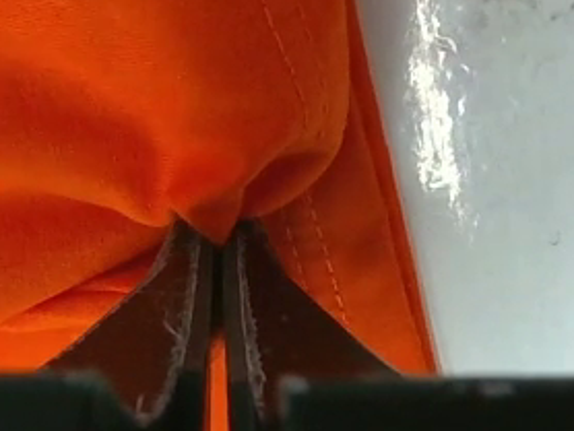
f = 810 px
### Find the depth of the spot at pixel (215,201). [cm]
The spot at pixel (215,201) sits about 13.3 centimetres away.

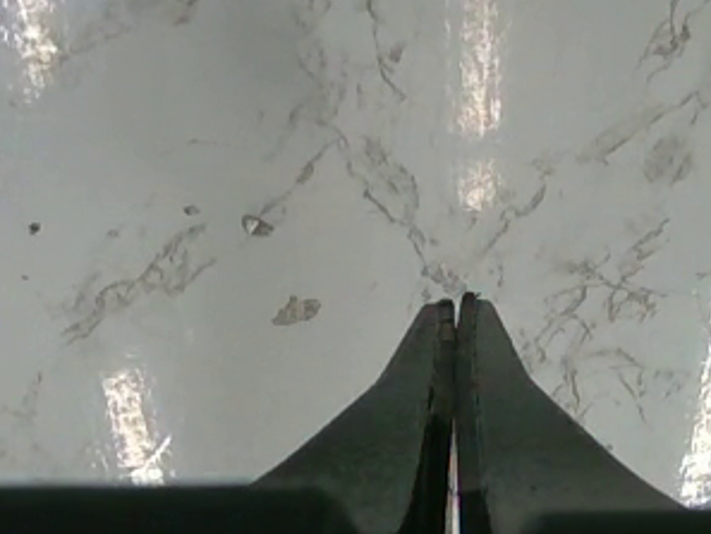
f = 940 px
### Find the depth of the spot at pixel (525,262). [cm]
The spot at pixel (525,262) sits about 22.2 centimetres away.

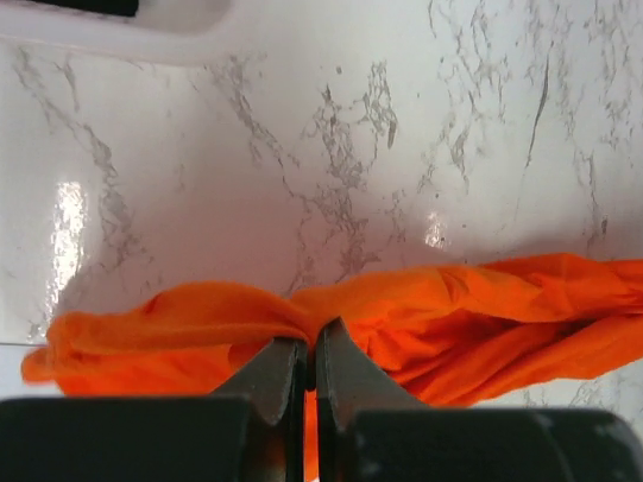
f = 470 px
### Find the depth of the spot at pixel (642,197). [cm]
The spot at pixel (642,197) sits about 46.1 centimetres away.

